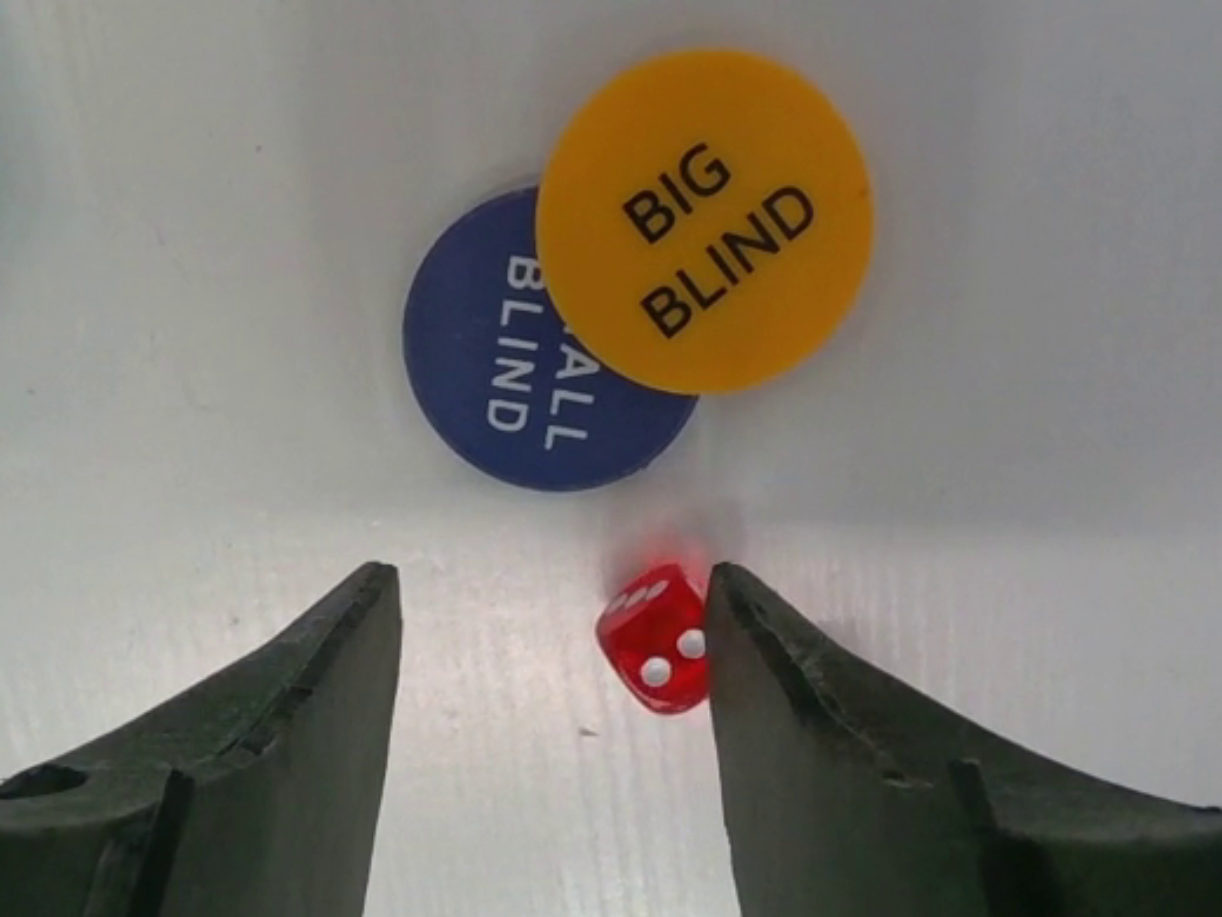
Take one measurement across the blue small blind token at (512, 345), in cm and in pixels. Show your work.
Real size ~ 4.6 cm
Endpoints: (436, 246), (615, 479)
Size in pixels = sqrt((615 - 436)**2 + (479 - 246)**2) = 294 px
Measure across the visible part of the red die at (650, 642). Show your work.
Real size ~ 2.2 cm
Endpoints: (648, 573), (653, 712)
Size in pixels = sqrt((653 - 648)**2 + (712 - 573)**2) = 139 px
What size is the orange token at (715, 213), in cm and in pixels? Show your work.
Real size ~ 4.8 cm
Endpoints: (585, 343), (828, 101)
Size in pixels = sqrt((828 - 585)**2 + (343 - 101)**2) = 343 px
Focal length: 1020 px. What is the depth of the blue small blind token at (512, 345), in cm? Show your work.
Depth = focal length * real size / size in pixels = 1020 * 4.6 / 294 = 16.0 cm
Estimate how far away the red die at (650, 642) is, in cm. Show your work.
Depth = focal length * real size / size in pixels = 1020 * 2.2 / 139 = 16.1 cm
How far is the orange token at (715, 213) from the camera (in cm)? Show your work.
Depth = focal length * real size / size in pixels = 1020 * 4.8 / 343 = 14.3 cm
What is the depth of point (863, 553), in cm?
16.6
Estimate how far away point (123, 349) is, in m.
0.167
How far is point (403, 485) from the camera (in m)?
0.170
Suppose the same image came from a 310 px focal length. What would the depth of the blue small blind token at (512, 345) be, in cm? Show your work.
Depth = focal length * real size / size in pixels = 310 * 4.6 / 294 = 4.9 cm
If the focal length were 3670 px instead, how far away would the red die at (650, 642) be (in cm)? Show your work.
Depth = focal length * real size / size in pixels = 3670 * 2.2 / 139 = 58.1 cm
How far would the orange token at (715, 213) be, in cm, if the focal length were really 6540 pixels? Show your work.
Depth = focal length * real size / size in pixels = 6540 * 4.8 / 343 = 91.5 cm
